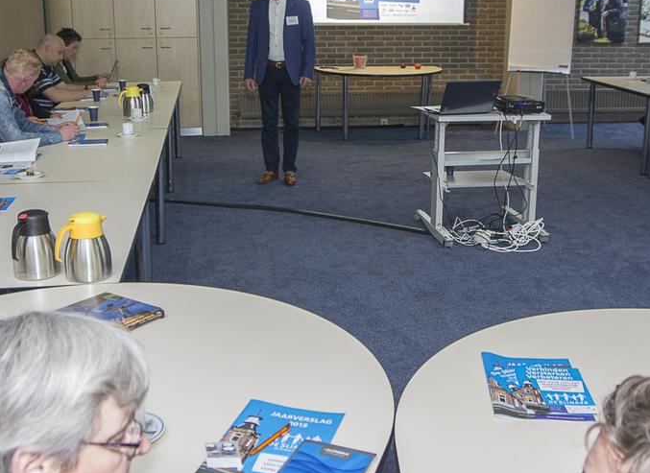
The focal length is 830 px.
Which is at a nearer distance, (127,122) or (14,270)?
(14,270)

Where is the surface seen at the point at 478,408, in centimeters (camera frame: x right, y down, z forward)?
(33, 37, 180)

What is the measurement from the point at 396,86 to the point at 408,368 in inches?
272

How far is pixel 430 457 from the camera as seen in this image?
63.3 inches

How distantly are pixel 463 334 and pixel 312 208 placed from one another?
8.24ft

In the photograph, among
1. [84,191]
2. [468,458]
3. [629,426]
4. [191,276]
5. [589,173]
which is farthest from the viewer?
[589,173]

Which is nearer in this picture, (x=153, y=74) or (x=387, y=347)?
(x=387, y=347)

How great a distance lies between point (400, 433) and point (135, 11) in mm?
8281

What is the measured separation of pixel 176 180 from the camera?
721cm

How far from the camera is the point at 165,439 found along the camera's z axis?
165cm

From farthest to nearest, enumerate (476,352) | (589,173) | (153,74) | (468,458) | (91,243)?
(153,74), (589,173), (91,243), (476,352), (468,458)

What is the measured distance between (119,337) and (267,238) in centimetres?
434

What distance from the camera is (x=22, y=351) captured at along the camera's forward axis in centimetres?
111

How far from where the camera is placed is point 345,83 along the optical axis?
359 inches

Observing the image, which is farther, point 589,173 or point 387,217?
point 589,173

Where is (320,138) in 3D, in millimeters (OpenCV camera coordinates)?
(-54, -1105, 9285)

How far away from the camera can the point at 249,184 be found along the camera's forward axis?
703cm

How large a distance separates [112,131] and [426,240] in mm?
2169

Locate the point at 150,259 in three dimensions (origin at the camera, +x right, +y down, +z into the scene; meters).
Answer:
(-0.93, 0.12, 4.37)

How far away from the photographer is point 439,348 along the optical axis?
382 centimetres

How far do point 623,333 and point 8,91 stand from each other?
399 cm

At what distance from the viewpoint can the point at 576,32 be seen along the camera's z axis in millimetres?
10161

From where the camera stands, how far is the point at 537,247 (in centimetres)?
538
